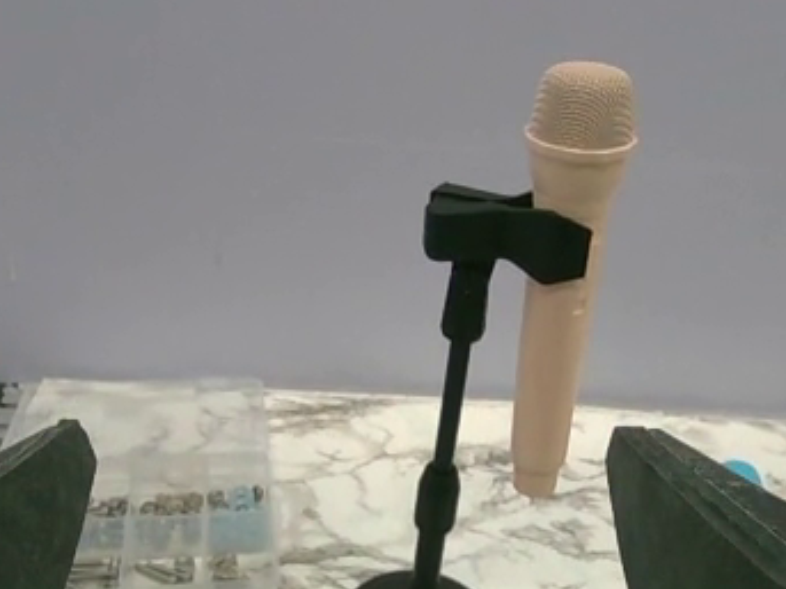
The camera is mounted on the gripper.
Operator: Robot, how far are your fingertips from the microphone at (583, 122)? Answer in m. A rough figure will do.
Robot: It measures 0.28 meters.
